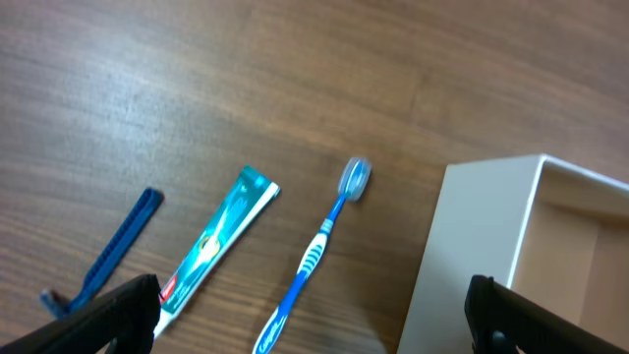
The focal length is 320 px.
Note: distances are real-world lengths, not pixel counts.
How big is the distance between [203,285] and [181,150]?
110mm

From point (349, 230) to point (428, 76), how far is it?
0.529ft

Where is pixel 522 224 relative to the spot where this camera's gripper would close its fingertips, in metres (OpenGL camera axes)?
(0.127, 0.005, -0.097)

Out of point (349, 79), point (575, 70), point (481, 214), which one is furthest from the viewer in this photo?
point (575, 70)

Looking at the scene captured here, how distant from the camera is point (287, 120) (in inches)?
10.73

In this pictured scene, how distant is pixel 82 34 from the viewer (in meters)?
0.247

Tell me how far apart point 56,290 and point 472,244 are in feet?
1.019

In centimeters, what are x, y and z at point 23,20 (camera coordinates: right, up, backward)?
(-22.1, 12.0, -24.0)

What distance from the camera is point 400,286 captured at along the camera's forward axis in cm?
28.5

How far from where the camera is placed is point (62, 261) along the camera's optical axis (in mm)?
238

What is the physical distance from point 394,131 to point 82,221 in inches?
10.47

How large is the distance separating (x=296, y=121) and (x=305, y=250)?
0.110 meters

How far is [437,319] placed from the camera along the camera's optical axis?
0.797 feet

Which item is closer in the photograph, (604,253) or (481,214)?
(481,214)

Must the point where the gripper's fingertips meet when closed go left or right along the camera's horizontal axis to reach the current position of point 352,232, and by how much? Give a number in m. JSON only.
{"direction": "right", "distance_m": 0.034}

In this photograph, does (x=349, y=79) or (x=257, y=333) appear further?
(x=349, y=79)

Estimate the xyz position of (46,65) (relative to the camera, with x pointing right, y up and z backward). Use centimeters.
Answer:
(-20.5, 8.6, -24.2)

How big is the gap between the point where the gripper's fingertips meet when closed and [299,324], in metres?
0.195

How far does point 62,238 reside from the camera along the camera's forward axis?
23.9 centimetres

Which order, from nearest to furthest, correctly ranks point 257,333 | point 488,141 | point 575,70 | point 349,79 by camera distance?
1. point 257,333
2. point 349,79
3. point 488,141
4. point 575,70

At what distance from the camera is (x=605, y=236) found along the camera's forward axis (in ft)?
1.034

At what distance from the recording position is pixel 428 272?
0.275 meters

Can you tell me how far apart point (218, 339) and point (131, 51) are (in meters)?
0.242

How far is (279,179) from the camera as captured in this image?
270 millimetres

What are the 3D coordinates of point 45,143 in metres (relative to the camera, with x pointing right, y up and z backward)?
(-0.204, 0.027, -0.239)

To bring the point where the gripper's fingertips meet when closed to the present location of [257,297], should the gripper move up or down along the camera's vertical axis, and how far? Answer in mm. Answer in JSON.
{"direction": "down", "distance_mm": 65}
